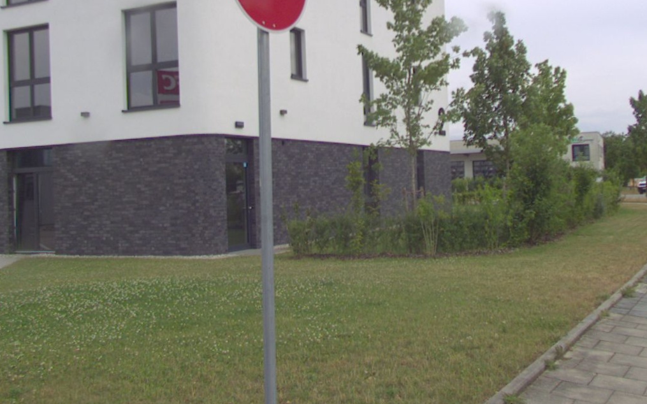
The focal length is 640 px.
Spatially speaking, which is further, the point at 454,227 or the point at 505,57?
the point at 505,57

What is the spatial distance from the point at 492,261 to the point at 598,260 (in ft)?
5.76

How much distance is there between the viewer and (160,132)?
15552 millimetres

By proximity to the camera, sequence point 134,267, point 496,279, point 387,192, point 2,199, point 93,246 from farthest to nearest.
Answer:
point 387,192 → point 2,199 → point 93,246 → point 134,267 → point 496,279

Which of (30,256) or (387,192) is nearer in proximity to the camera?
(30,256)

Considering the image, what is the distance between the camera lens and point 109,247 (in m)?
16.2

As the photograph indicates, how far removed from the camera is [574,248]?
13.3m

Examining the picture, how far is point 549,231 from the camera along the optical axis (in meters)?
14.6

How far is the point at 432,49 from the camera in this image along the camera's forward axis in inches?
545

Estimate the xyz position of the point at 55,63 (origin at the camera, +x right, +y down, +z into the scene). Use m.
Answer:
(-7.20, -3.61, 16.72)

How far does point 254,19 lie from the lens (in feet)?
9.37

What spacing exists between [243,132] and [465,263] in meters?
7.33

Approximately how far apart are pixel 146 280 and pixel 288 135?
8.10 metres

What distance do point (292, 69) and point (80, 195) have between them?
702 centimetres

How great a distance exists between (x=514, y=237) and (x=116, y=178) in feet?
32.3

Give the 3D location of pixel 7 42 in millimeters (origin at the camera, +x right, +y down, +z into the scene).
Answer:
(-8926, -4385, 17585)

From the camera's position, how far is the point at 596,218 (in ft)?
77.0

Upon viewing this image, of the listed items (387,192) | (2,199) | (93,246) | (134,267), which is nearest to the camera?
(134,267)

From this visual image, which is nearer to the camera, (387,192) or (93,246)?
(93,246)

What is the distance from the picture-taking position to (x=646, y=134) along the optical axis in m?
44.2

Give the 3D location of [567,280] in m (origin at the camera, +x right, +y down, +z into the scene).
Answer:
(3.36, 1.04, 8.91)

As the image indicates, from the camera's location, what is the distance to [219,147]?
50.8ft

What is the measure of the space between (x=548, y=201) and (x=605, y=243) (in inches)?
62.6
